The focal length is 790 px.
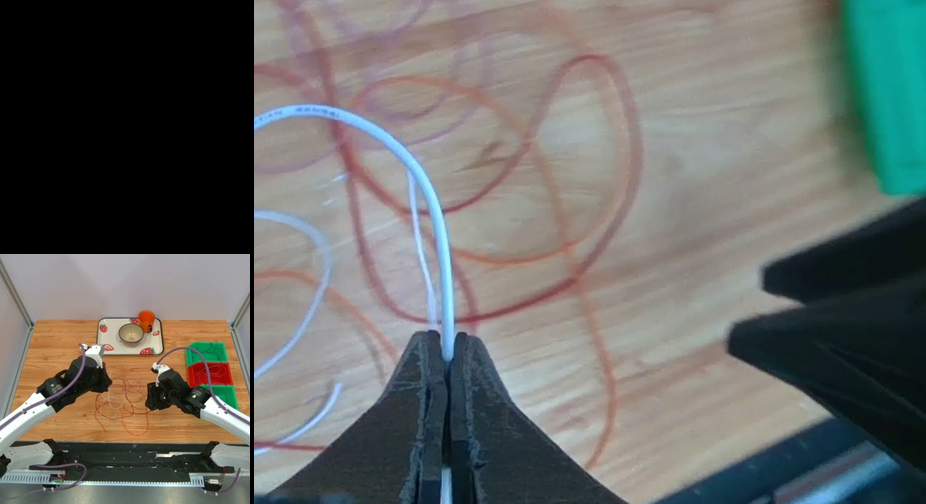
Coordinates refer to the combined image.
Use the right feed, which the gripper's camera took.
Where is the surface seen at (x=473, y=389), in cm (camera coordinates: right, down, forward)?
(-1.6, 1.9, 10.8)

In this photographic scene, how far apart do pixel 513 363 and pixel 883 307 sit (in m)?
0.196

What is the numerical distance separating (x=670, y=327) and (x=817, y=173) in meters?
0.138

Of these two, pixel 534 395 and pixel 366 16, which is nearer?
pixel 366 16

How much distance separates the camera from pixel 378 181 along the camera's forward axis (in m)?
0.364

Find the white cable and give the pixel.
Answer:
[305, 110]

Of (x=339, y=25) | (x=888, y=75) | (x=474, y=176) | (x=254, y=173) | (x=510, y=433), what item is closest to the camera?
(x=510, y=433)

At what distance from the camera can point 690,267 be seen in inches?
17.78

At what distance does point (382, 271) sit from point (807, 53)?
0.293 m

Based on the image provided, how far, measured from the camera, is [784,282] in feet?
1.037

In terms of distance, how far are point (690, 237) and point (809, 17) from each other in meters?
0.161

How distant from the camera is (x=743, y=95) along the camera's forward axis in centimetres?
47.4

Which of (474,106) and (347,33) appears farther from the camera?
(474,106)

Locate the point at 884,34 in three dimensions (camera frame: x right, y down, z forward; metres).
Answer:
(0.161, -0.121, 0.473)

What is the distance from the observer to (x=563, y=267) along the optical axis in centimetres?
41.1

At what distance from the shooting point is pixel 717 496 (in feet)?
1.502

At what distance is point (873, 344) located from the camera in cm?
25.9

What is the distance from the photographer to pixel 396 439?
0.090m
